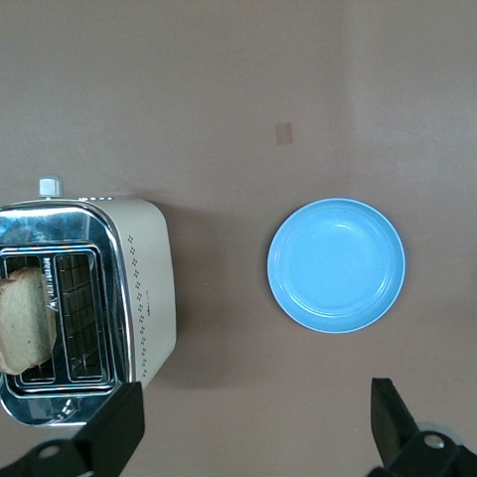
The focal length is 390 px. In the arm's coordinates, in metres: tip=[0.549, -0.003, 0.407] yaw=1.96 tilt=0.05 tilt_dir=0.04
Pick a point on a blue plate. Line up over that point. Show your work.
Blue plate: pixel (337, 253)
Where the gripper would land: (282, 247)
Error right in the image: about 0.081 m
Error up in the image: about -0.014 m
Image right, in the arm's axes = (cos(yaw), sin(yaw)) = (cos(1.96), sin(1.96)) = (-0.379, 0.925)
Image up, in the arm's axes = (-sin(yaw), cos(yaw)) = (-0.925, -0.379)
Move = error right * image right + error up * image up = 0.081 * (-0.379, 0.925) + (-0.014) * (-0.925, -0.379) = (-0.018, 0.080) m
Target = tip + move = (0.549, -0.003) + (-0.018, 0.080) = (0.531, 0.077) m
Length of the move = sqrt((-0.018)^2 + 0.080^2) = 0.082 m
Lined up before the move (within 0.02 m)? 0.082 >= 0.02, so no
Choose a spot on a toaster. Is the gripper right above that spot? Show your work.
Toaster: pixel (100, 248)
Where the gripper would land: (282, 247)
Error right in the image: about -0.182 m
Error up in the image: about 0.027 m
Image right, in the arm's axes = (cos(yaw), sin(yaw)) = (cos(1.96), sin(1.96)) = (-0.379, 0.925)
Image up, in the arm's axes = (-sin(yaw), cos(yaw)) = (-0.925, -0.379)
Move = error right * image right + error up * image up = -0.182 * (-0.379, 0.925) + 0.027 * (-0.925, -0.379) = (0.044, -0.179) m
Target = tip + move = (0.549, -0.003) + (0.044, -0.179) = (0.593, -0.182) m
Length of the move = sqrt(0.044^2 + (-0.179)^2) = 0.184 m
Lined up (within 0.02 m)? 0.184 >= 0.02, so no
